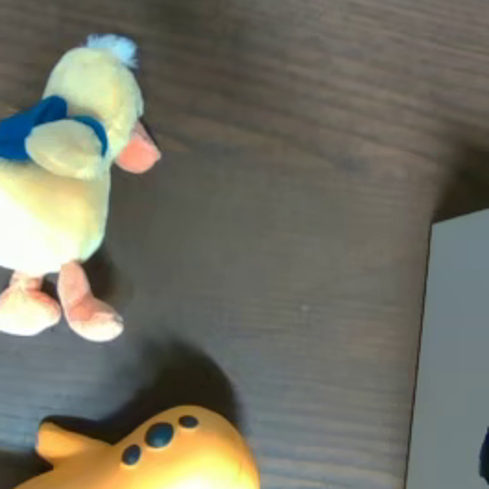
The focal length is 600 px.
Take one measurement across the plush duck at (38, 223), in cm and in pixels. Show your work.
Physical size: about 14.2 cm
Opposite edges: (15, 332), (76, 49)
Apparent size = sqrt((76 - 15)^2 + (332 - 49)^2) = 289 px
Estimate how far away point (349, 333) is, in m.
0.34
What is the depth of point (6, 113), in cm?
32.5
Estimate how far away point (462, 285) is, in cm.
31.6
